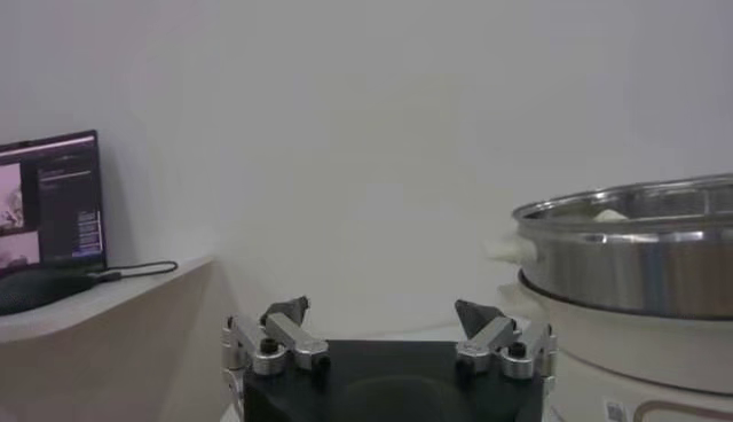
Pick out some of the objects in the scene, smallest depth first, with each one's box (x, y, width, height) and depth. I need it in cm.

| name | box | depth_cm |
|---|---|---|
| stainless steel steamer pot | [513, 174, 220, 146] | 26.8 |
| white electric cooker | [496, 174, 237, 248] | 27.9 |
| black laptop | [0, 131, 107, 145] | 68.9 |

